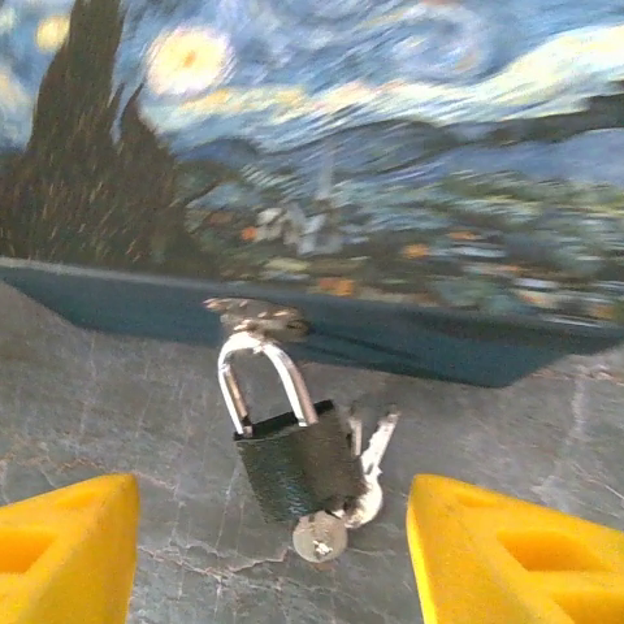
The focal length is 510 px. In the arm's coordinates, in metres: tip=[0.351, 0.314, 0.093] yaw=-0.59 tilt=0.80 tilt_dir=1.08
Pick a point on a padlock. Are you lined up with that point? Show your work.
Padlock: pixel (303, 468)
Spot straight below the gripper: (295, 495)
Error right in the image ≈ 0.004 m
Error up in the image ≈ 0.007 m
Image right, in the arm's axes = (cos(yaw), sin(yaw)) = (cos(-0.59), sin(-0.59)) = (0.831, -0.556)
Image up, in the arm's axes = (-sin(yaw), cos(yaw)) = (0.556, 0.831)
Move = error right * image right + error up * image up = 0.004 * (0.831, -0.556) + 0.007 * (0.556, 0.831) = (0.007, 0.004) m
Goal = tip + move = (0.351, 0.314) + (0.007, 0.004) = (0.358, 0.318) m
Distance to move = sqrt(0.007^2 + 0.004^2) = 0.008 m
Lined up (within 0.02 m)? 0.008 < 0.02, so yes
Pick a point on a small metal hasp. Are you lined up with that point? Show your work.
Small metal hasp: pixel (284, 324)
Spot straight below the gripper: (295, 495)
Error right in the image ≈ 0.001 m
Error up in the image ≈ 0.040 m
Image right, in the arm's axes = (cos(yaw), sin(yaw)) = (cos(-0.59), sin(-0.59)) = (0.831, -0.556)
Image up, in the arm's axes = (-sin(yaw), cos(yaw)) = (0.556, 0.831)
Move = error right * image right + error up * image up = 0.001 * (0.831, -0.556) + 0.040 * (0.556, 0.831) = (0.023, 0.033) m
Goal = tip + move = (0.351, 0.314) + (0.023, 0.033) = (0.374, 0.347) m
Distance to move = sqrt(0.023^2 + 0.033^2) = 0.040 m
Lined up (within 0.02 m)? 0.040 >= 0.02, so no
